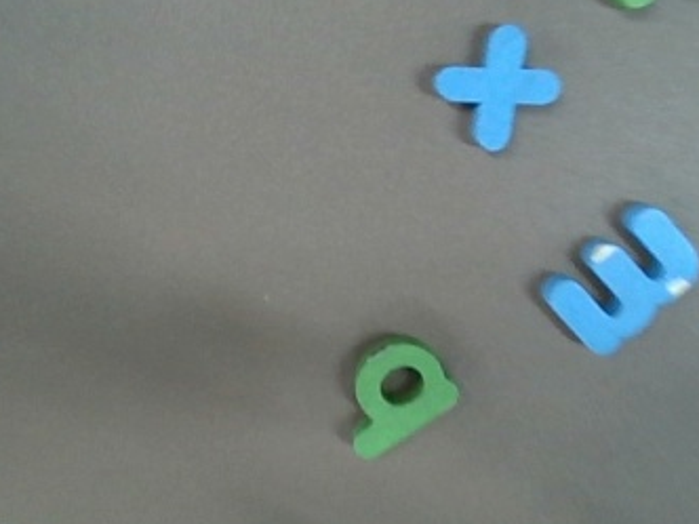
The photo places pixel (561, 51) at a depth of 20.6 centimetres.
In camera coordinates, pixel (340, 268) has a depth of 21.6 centimetres.
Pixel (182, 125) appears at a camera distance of 20.5 centimetres.
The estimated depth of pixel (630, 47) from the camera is 20.6 centimetres.
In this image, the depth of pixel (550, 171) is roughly 21.2 centimetres.
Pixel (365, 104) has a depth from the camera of 20.6 centimetres.
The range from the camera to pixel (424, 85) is 20.6 centimetres.
